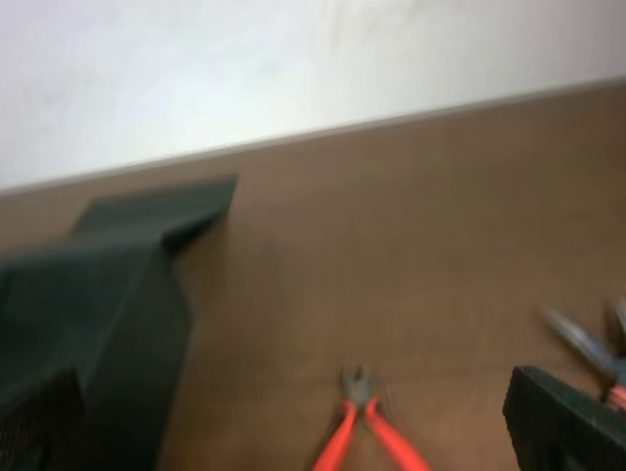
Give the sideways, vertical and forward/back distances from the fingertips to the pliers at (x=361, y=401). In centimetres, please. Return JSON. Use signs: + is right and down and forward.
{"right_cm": 4.1, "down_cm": 13.8, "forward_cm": 12.8}

